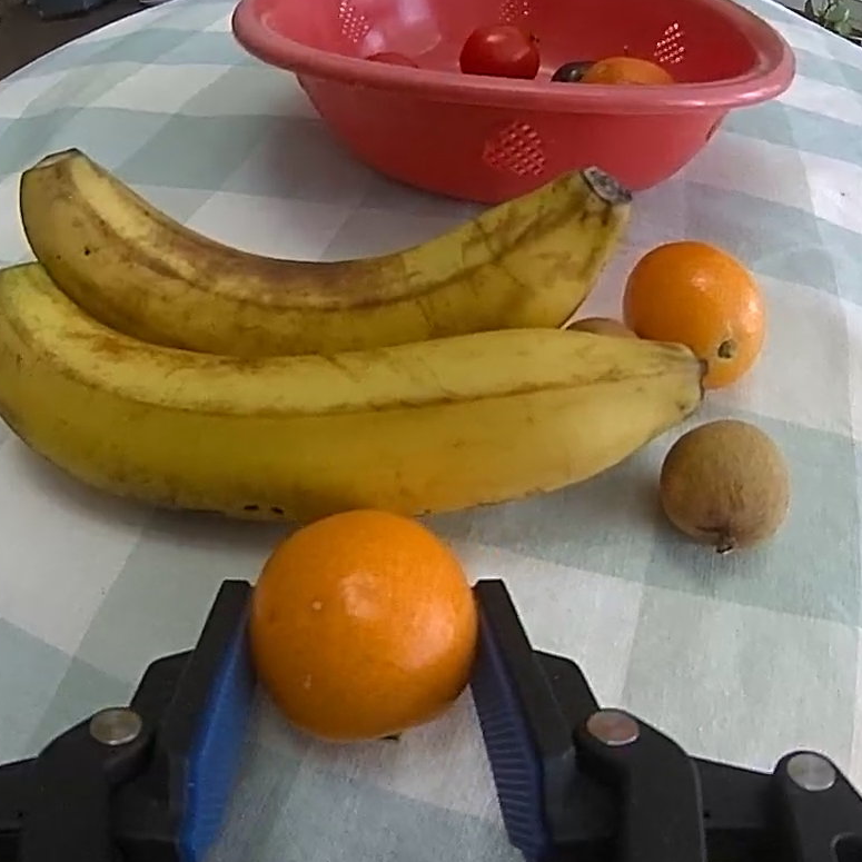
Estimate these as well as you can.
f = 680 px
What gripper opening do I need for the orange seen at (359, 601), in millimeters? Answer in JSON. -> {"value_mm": 35}
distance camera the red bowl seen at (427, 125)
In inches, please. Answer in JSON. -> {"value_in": 6.7}
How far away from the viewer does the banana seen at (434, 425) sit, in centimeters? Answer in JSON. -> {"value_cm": 11.5}
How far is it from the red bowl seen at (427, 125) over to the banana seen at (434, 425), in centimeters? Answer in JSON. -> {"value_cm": 9.7}
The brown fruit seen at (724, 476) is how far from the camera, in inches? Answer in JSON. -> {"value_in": 4.6}
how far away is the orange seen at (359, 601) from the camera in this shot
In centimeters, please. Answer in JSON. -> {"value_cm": 9.8}
